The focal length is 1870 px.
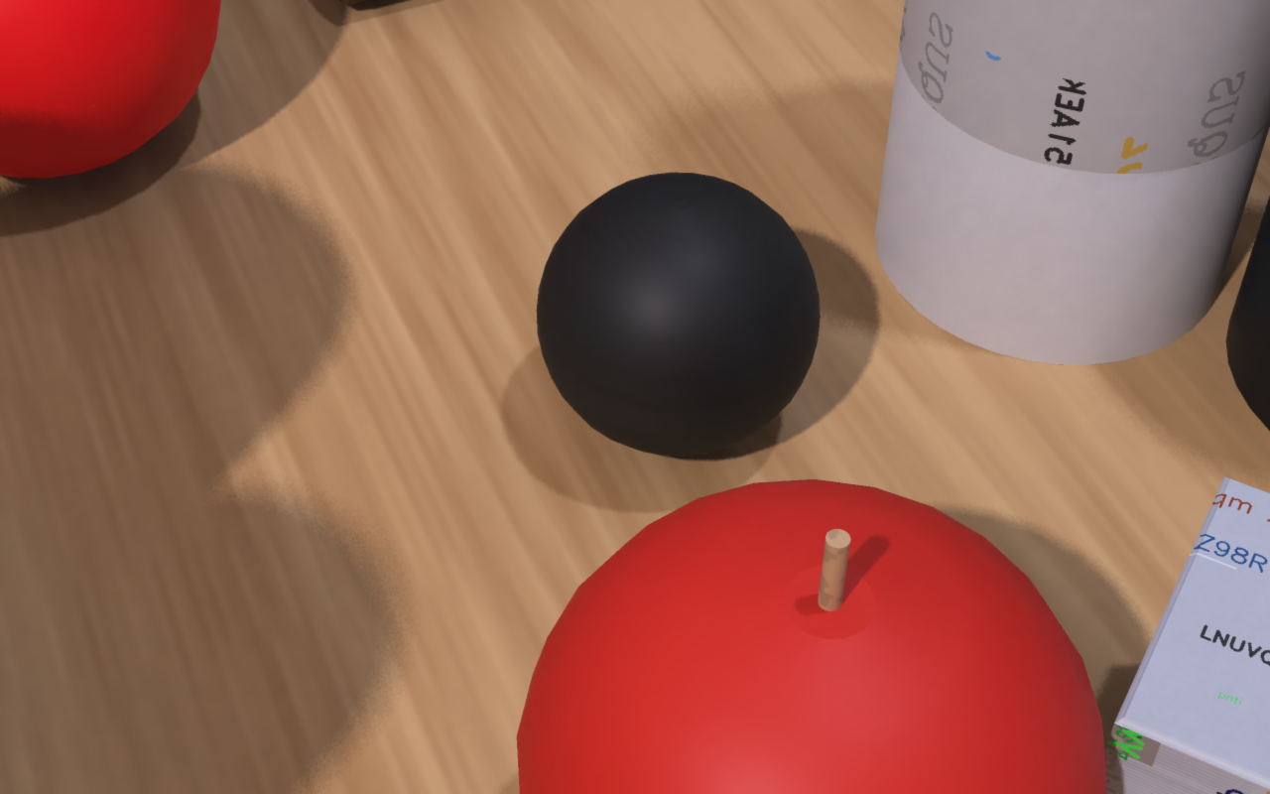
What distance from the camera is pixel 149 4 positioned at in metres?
0.308

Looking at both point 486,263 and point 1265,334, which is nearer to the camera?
point 1265,334

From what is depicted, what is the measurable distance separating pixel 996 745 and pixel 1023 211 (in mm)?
120

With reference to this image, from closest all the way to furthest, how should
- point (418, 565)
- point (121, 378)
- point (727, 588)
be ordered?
1. point (727, 588)
2. point (418, 565)
3. point (121, 378)

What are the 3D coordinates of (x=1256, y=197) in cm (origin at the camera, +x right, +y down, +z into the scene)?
(11.2, -3.6, 33.8)

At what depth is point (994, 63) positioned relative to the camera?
274mm

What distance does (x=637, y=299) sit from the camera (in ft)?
0.863

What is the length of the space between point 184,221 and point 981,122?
0.141 m

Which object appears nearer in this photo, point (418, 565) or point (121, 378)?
point (418, 565)

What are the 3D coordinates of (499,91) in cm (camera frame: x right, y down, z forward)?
(-2.6, -5.8, 35.8)

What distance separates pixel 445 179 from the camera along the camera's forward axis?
0.340 meters

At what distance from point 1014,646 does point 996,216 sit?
0.110 m

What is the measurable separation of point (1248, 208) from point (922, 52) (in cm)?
8.4

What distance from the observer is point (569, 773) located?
7.76 inches

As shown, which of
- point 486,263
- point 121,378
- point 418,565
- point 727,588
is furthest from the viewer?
point 486,263

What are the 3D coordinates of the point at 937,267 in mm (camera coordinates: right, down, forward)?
(49, -21, 306)

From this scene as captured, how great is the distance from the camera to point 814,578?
0.196m

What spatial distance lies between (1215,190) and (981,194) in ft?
0.117

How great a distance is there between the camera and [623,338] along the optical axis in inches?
10.40

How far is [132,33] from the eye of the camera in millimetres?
307

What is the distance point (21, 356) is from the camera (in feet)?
1.006

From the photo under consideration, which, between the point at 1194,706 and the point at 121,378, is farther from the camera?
the point at 121,378

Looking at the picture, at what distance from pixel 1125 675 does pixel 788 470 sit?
0.059 meters
